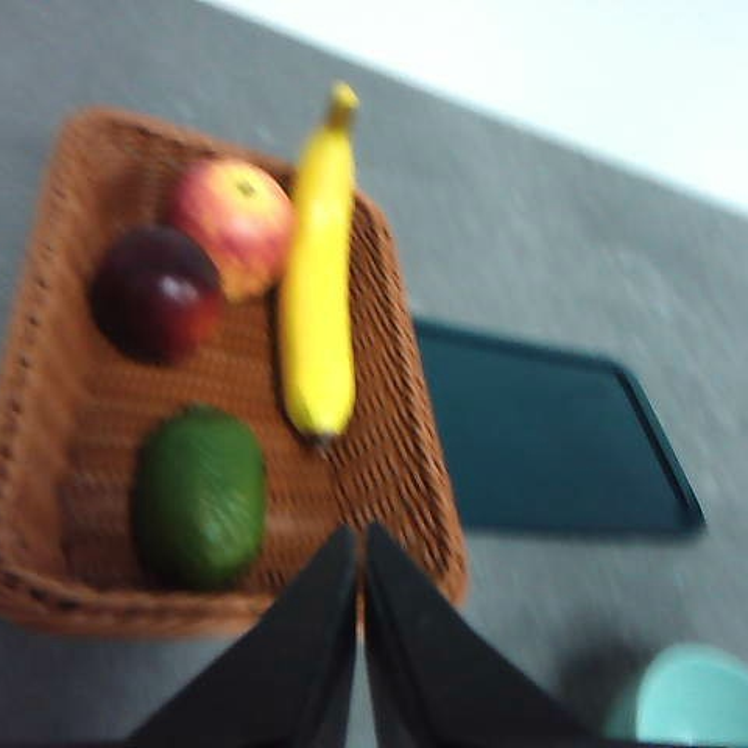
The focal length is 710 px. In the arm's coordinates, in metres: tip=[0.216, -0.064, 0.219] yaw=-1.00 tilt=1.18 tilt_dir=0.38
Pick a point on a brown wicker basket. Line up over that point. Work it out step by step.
Brown wicker basket: at (38, 515)
Going straight down, the gripper lands: below the image
Error right in the image ≈ -0.064 m
Error up in the image ≈ 0.087 m
Image right, in the arm's axes = (cos(yaw), sin(yaw)) = (cos(-1.00), sin(-1.00)) = (0.540, -0.841)
Image up, in the arm's axes = (-sin(yaw), cos(yaw)) = (0.841, 0.540)
Move = error right × image right + error up × image up = -0.064 × (0.540, -0.841) + 0.087 × (0.841, 0.540) = (0.039, 0.101) m
Goal = tip + move = (0.216, -0.064) + (0.039, 0.101) = (0.255, 0.037) m
Length of the move = √(0.039² + 0.101²) = 0.108 m
Lined up before the move (within 0.02 m)? 0.108 ≥ 0.02, so no
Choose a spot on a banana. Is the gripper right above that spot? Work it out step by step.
Banana: at (318, 298)
Going straight down, the gripper lands: below the image
Error right in the image ≈ 0.034 m
Error up in the image ≈ 0.237 m
Image right, in the arm's axes = (cos(yaw), sin(yaw)) = (cos(-1.00), sin(-1.00)) = (0.540, -0.841)
Image up, in the arm's axes = (-sin(yaw), cos(yaw)) = (0.841, 0.540)
Move = error right × image right + error up × image up = 0.034 × (0.540, -0.841) + 0.237 × (0.841, 0.540) = (0.218, 0.099) m
Goal = tip + move = (0.216, -0.064) + (0.218, 0.099) = (0.434, 0.035) m
Length of the move = √(0.218² + 0.099²) = 0.239 m
Lined up (within 0.02 m)? 0.239 ≥ 0.02, so no
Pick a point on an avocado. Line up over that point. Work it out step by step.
Avocado: at (198, 496)
Going straight down, the gripper lands: below the image
Error right in the image ≈ -0.009 m
Error up in the image ≈ 0.094 m
Image right, in the arm's axes = (cos(yaw), sin(yaw)) = (cos(-1.00), sin(-1.00)) = (0.540, -0.841)
Image up, in the arm's axes = (-sin(yaw), cos(yaw)) = (0.841, 0.540)
Move = error right × image right + error up × image up = -0.009 × (0.540, -0.841) + 0.094 × (0.841, 0.540) = (0.074, 0.058) m
Goal = tip + move = (0.216, -0.064) + (0.074, 0.058) = (0.290, -0.006) m
Length of the move = √(0.074² + 0.058²) = 0.094 m
Lined up before the move (within 0.02 m)? 0.094 ≥ 0.02, so no
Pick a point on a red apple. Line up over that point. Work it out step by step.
Red apple: at (231, 223)
Going straight down, the gripper lands: below the image
Error right in the image ≈ -0.022 m
Error up in the image ≈ 0.245 m
Image right, in the arm's axes = (cos(yaw), sin(yaw)) = (cos(-1.00), sin(-1.00)) = (0.540, -0.841)
Image up, in the arm's axes = (-sin(yaw), cos(yaw)) = (0.841, 0.540)
Move = error right × image right + error up × image up = -0.022 × (0.540, -0.841) + 0.245 × (0.841, 0.540) = (0.194, 0.151) m
Goal = tip + move = (0.216, -0.064) + (0.194, 0.151) = (0.410, 0.087) m
Length of the move = √(0.194² + 0.151²) = 0.246 m
Lined up before the move (within 0.02 m)? 0.246 ≥ 0.02, so no
